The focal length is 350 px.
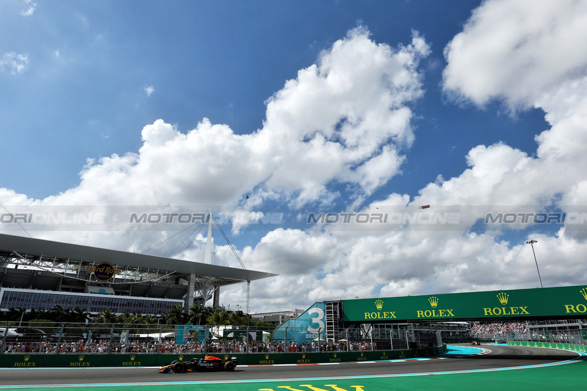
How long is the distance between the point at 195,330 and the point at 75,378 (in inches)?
444

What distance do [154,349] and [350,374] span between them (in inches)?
545

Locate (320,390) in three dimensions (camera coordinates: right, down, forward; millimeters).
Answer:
(826, 5997, 10193)

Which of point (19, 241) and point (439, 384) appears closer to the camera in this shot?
point (439, 384)

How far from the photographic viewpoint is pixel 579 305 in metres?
24.6

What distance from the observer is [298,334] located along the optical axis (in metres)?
26.4

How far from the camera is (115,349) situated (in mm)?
21670

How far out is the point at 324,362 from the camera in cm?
2492

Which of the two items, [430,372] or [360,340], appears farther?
[360,340]

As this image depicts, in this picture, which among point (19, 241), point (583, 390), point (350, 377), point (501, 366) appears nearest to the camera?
point (583, 390)

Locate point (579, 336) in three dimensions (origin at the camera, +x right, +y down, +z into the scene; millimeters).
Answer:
(31923, 15893, 37577)

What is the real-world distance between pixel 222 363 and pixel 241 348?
619cm

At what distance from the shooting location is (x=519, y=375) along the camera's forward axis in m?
14.4

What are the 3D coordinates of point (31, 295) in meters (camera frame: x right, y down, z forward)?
(-54.12, 21.06, 70.63)

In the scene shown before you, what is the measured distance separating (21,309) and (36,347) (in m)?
62.2

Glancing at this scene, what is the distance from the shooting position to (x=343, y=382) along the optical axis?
12.1 metres

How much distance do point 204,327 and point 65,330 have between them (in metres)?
8.78

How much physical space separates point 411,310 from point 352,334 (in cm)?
659

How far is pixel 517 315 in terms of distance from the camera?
26582 mm

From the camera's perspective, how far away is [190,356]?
2237cm

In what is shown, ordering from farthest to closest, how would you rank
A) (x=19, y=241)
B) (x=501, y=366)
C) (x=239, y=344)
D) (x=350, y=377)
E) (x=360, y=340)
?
(x=19, y=241), (x=360, y=340), (x=239, y=344), (x=501, y=366), (x=350, y=377)

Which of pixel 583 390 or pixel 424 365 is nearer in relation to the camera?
pixel 583 390

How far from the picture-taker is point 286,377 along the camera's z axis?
14.5 m
